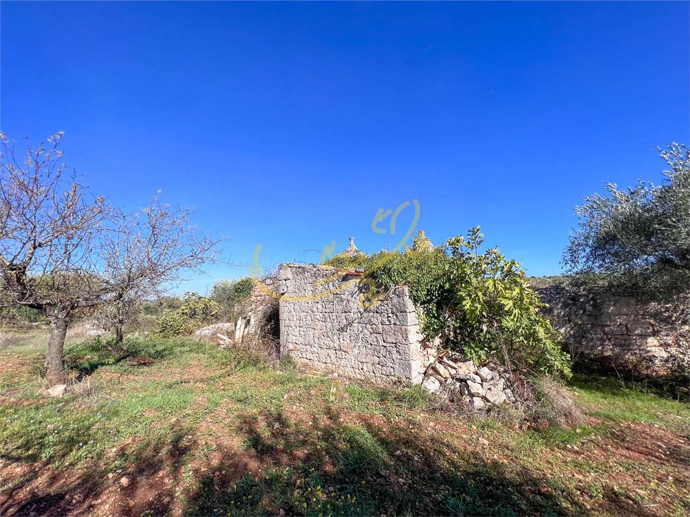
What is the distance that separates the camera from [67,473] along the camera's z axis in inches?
129

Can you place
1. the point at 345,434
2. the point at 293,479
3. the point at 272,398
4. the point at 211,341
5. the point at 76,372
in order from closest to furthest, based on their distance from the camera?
the point at 293,479 < the point at 345,434 < the point at 272,398 < the point at 76,372 < the point at 211,341

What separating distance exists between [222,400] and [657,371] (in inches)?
417

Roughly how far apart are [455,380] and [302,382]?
341 cm

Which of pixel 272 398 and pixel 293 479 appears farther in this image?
pixel 272 398

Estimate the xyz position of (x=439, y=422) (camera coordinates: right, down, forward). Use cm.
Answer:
(165, 285, 484)

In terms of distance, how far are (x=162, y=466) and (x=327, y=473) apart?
2015 mm

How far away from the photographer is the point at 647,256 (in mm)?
6828

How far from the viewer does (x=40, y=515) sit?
8.82ft

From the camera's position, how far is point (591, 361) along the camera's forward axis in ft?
26.4

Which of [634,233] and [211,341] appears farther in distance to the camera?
[211,341]

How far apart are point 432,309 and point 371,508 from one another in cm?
414

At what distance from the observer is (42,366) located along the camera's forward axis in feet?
23.4

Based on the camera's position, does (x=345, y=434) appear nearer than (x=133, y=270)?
Yes

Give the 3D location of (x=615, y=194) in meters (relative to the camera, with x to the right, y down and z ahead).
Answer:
(7.03, -1.68, 7.23)

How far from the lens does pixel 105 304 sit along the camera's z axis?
6117 mm

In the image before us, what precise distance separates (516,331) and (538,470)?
2.47 meters

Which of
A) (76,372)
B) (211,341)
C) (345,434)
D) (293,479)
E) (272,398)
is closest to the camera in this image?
(293,479)

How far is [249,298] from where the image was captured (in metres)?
11.6

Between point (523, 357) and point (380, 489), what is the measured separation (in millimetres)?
4287

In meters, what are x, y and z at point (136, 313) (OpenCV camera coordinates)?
(-6.93, 1.82, 9.23)

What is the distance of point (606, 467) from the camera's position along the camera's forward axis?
384 cm

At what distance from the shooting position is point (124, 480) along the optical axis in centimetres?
316
